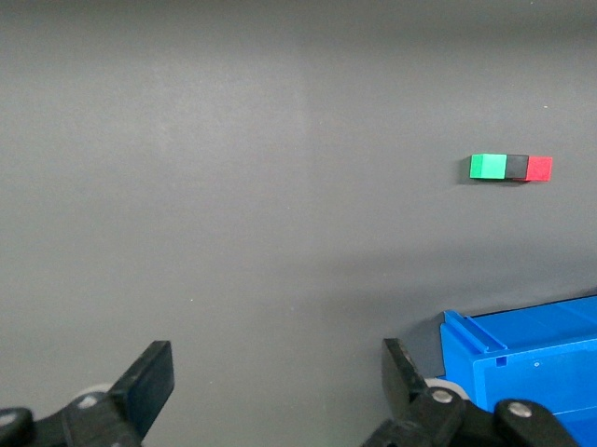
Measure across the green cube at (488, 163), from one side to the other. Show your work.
True size ~ 3.5 cm
Edge pixels: (488, 154), (488, 178)
Apparent size = 178 - 154 = 24 px
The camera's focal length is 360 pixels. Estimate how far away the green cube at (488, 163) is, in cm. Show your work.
Distance = focal length * true size / apparent size = 360 * 3.5 / 24 = 52.5 cm
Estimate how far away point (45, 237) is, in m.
0.55
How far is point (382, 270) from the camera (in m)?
0.57
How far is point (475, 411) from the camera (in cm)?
10.6
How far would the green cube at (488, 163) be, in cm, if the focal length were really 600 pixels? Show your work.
Distance = focal length * true size / apparent size = 600 * 3.5 / 24 = 87.5 cm
